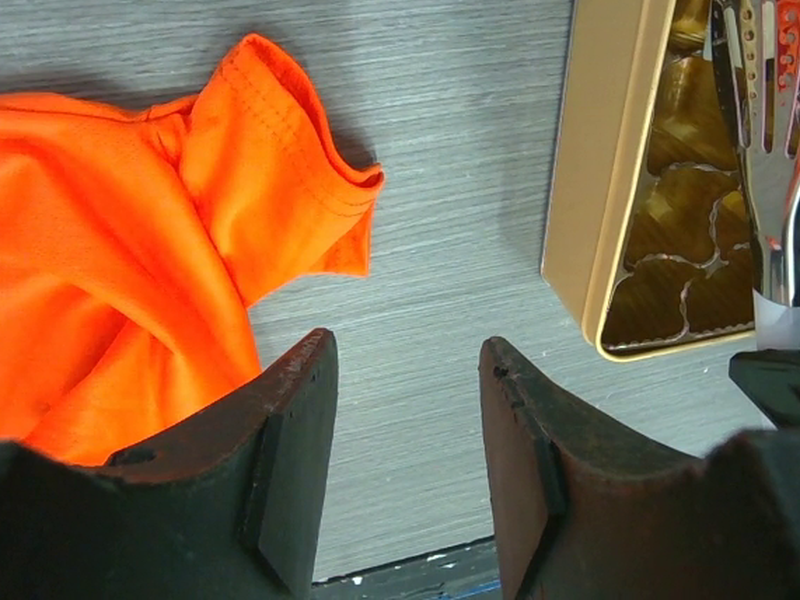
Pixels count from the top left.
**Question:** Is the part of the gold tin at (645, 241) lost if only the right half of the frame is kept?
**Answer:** No.

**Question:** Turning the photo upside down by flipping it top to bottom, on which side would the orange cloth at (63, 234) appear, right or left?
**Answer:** Left.

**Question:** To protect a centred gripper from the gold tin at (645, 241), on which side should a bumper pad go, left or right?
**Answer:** Right.

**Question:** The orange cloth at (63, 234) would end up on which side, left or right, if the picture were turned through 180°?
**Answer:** Right.

